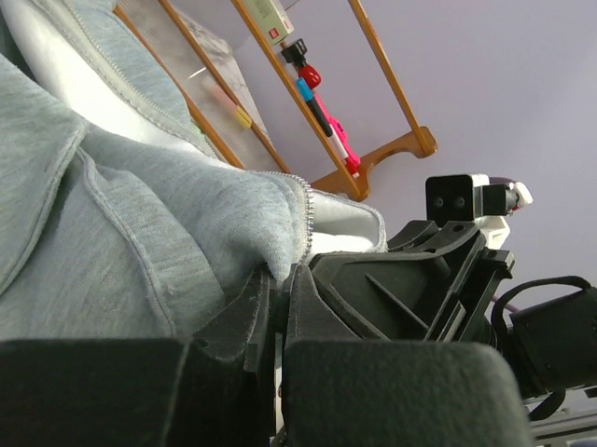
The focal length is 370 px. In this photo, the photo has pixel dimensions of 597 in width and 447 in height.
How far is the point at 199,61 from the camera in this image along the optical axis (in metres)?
0.654

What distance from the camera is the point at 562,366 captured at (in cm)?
23.5

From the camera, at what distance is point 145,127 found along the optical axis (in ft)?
0.986

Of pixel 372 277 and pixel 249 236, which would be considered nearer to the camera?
pixel 249 236

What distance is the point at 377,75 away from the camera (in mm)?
789

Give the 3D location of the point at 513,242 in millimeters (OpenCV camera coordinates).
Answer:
(421, 29, 721)

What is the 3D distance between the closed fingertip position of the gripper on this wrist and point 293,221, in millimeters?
22

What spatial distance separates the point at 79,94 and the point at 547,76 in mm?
771

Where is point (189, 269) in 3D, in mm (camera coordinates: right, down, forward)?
(-43, 16, 140)

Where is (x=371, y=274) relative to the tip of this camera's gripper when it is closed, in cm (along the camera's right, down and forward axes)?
(4.4, 0.6, 4.6)

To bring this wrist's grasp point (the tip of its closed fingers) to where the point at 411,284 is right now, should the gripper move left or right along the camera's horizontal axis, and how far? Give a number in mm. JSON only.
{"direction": "right", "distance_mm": 71}

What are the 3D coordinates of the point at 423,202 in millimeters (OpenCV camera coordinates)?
(260, -54, 775)

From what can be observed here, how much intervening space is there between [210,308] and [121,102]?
0.232 m

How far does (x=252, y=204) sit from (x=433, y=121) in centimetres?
71.2

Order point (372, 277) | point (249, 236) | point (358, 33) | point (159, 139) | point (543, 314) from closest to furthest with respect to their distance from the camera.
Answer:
point (249, 236) → point (372, 277) → point (543, 314) → point (159, 139) → point (358, 33)

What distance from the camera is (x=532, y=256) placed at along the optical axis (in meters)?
0.714

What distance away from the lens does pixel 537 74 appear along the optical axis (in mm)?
683

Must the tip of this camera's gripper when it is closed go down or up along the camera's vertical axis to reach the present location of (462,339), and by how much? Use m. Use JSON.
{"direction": "down", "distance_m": 0.046}

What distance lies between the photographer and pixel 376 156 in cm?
71.9

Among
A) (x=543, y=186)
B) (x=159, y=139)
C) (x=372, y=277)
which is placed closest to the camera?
(x=372, y=277)

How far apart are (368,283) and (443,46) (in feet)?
2.363

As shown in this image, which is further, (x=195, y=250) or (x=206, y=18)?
(x=206, y=18)

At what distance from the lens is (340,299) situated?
0.176m

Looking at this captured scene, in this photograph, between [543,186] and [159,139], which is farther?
[543,186]

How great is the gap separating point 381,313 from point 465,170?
63.9 centimetres

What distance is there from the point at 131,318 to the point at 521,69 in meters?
0.811

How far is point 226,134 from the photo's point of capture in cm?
63.4
